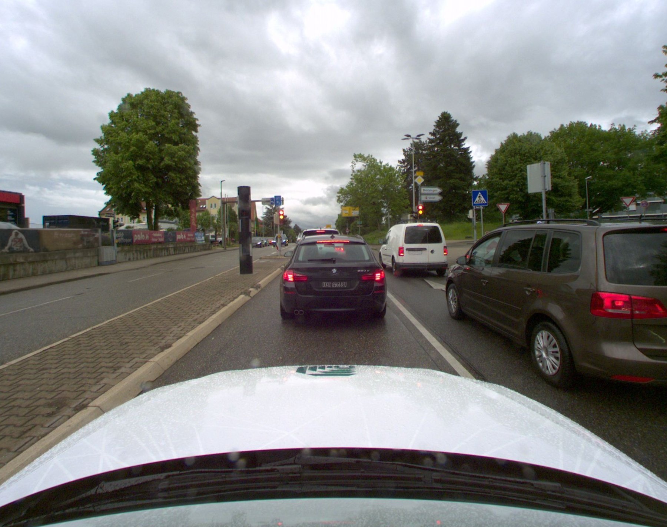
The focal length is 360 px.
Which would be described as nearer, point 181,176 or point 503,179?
point 181,176

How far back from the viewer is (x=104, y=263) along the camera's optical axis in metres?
19.8

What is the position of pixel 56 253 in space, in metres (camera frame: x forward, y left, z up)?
(16.66, 13.21, 0.48)

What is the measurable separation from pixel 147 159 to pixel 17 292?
26749mm

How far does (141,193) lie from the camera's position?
1331 inches

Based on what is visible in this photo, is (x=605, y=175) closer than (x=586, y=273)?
No

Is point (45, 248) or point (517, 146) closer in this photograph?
point (45, 248)

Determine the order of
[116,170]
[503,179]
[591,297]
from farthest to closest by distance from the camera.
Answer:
[503,179] → [116,170] → [591,297]

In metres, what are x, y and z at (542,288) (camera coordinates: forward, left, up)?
(3.72, -2.09, -0.23)

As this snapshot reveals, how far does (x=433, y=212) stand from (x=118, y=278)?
5455 centimetres

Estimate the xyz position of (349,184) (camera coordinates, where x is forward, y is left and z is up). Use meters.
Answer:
(54.85, -2.37, 12.25)

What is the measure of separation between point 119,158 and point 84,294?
28.4 m

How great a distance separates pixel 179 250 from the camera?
1242 inches

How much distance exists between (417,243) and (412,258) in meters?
0.50

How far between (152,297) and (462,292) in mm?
7084

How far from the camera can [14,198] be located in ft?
107

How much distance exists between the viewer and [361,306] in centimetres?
556

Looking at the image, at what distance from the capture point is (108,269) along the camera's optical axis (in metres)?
18.6

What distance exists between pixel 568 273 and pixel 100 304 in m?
9.14

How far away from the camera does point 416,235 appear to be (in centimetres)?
1179

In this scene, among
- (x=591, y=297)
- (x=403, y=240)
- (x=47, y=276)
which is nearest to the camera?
(x=591, y=297)

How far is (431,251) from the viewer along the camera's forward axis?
38.6 feet

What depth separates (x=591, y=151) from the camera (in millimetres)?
64094
